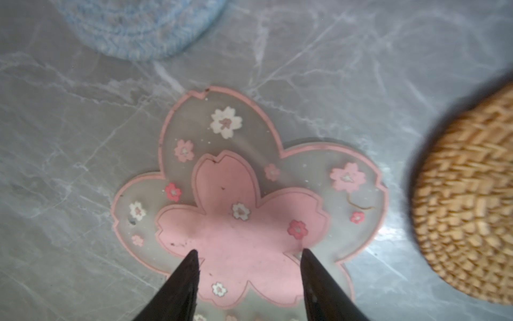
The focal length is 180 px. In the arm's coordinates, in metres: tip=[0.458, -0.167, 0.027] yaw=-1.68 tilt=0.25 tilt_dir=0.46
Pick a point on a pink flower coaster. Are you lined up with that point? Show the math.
Pink flower coaster: pixel (239, 198)
Going straight down, the gripper lands at: (251, 245)
Gap right in the picture ≈ -0.007 m
Gap up in the picture ≈ 0.027 m
Picture right, in the arm's axes = (cos(yaw), sin(yaw)) = (cos(-1.68), sin(-1.68)) = (-0.109, -0.994)
Picture up, in the arm's axes = (-sin(yaw), cos(yaw)) = (0.994, -0.109)
Move = gap right × picture right + gap up × picture up = -0.007 × (-0.109, -0.994) + 0.027 × (0.994, -0.109) = (0.028, 0.004) m
Target = tip + move = (0.458, -0.167) + (0.028, 0.004) = (0.486, -0.163) m
Length of the move = √(0.028² + 0.004²) = 0.028 m
Lined up (within 0.02 m)? 0.028 ≥ 0.02, so no
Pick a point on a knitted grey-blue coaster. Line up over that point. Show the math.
Knitted grey-blue coaster: pixel (130, 29)
Going straight down, the gripper lands at: (251, 245)
Gap right in the picture ≈ -0.053 m
Gap up in the picture ≈ 0.103 m
Picture right, in the arm's axes = (cos(yaw), sin(yaw)) = (cos(-1.68), sin(-1.68)) = (-0.109, -0.994)
Picture up, in the arm's axes = (-sin(yaw), cos(yaw)) = (0.994, -0.109)
Move = gap right × picture right + gap up × picture up = -0.053 × (-0.109, -0.994) + 0.103 × (0.994, -0.109) = (0.108, 0.041) m
Target = tip + move = (0.458, -0.167) + (0.108, 0.041) = (0.566, -0.126) m
Length of the move = √(0.108² + 0.041²) = 0.116 m
Lined up already (within 0.02 m)? 0.116 ≥ 0.02, so no
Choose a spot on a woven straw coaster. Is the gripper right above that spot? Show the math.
Woven straw coaster: pixel (463, 187)
Going straight down, the gripper lands at: (251, 245)
Gap right in the picture ≈ 0.093 m
Gap up in the picture ≈ 0.041 m
Picture right, in the arm's axes = (cos(yaw), sin(yaw)) = (cos(-1.68), sin(-1.68)) = (-0.109, -0.994)
Picture up, in the arm's axes = (-sin(yaw), cos(yaw)) = (0.994, -0.109)
Move = gap right × picture right + gap up × picture up = 0.093 × (-0.109, -0.994) + 0.041 × (0.994, -0.109) = (0.031, -0.097) m
Target = tip + move = (0.458, -0.167) + (0.031, -0.097) = (0.489, -0.264) m
Length of the move = √(0.031² + (-0.097)²) = 0.102 m
Lined up (within 0.02 m)? 0.102 ≥ 0.02, so no
